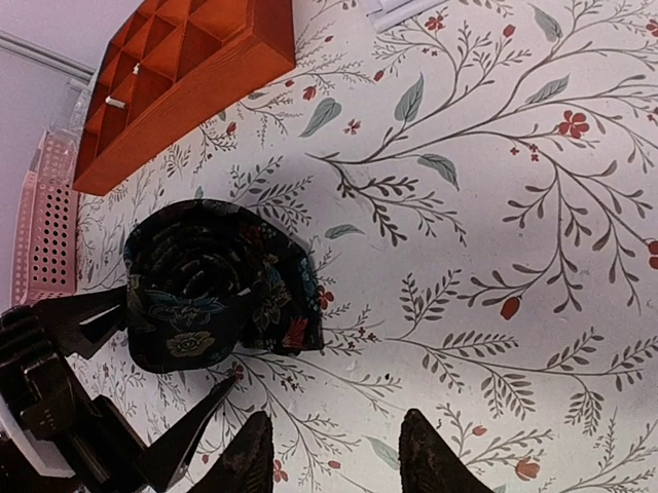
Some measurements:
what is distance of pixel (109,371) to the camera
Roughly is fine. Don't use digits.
thirteen inches
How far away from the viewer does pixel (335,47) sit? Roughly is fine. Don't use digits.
nine inches
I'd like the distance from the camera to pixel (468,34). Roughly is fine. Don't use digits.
seven inches
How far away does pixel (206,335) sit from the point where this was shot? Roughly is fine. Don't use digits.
seven inches
